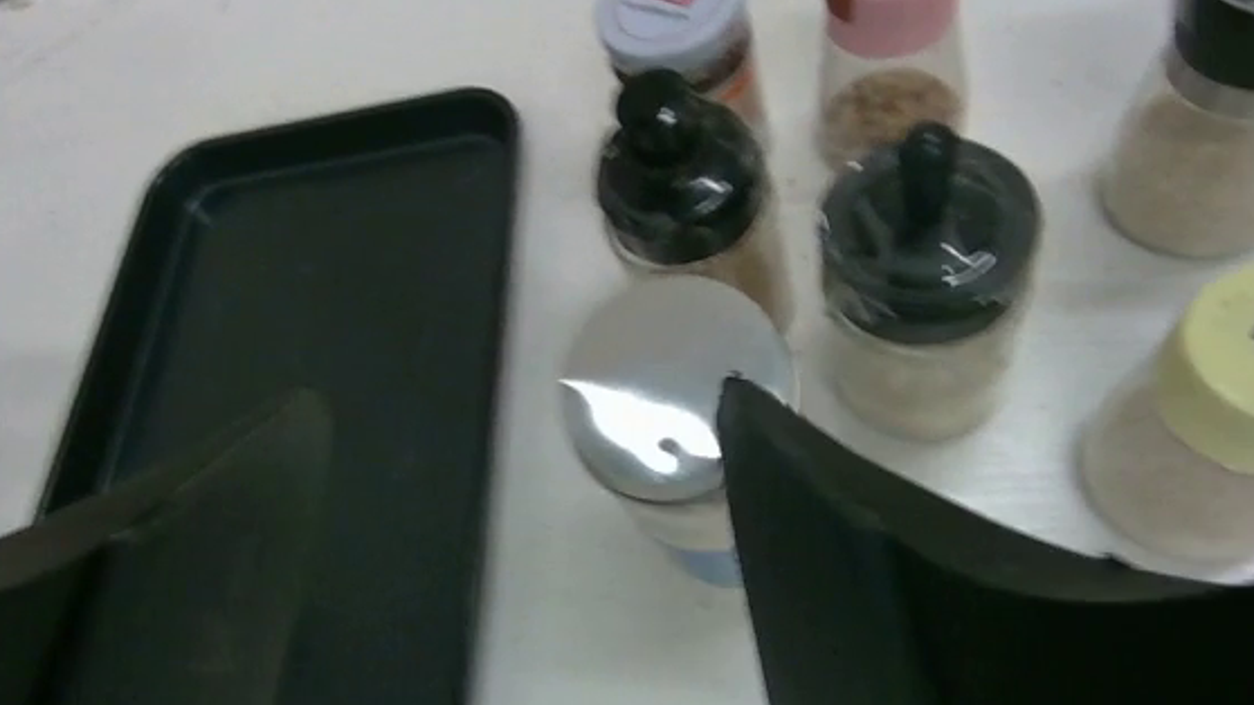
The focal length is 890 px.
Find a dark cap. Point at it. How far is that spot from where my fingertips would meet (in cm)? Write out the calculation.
Where the fingertips would meet: at (520, 405), depth ≈ 14.9 cm
Dark cap: at (684, 187), depth ≈ 28.7 cm
Forward = object depth − fingertip depth = 28.7 − 14.9 = 13.8 cm
Right of the fingertips ≈ 4.9 cm
Down from the fingertips ≈ -5.3 cm
Distance = √(forward² + right² + down²) = √(13.8² + 4.9² + (-5.3)²) = 15.6 cm
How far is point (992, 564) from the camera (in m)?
0.073
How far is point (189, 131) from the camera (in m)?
0.573
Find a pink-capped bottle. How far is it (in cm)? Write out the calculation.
Position in the image: (893, 63)
Edges: (825, 38), (958, 38)
Size in the image = 958 − 825 = 133 px
True size ≈ 4.9 cm
Depth = focal length × true size ÷ size in the image = 890 × 4.9 ÷ 133 = 32.8 cm
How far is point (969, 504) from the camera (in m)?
0.318
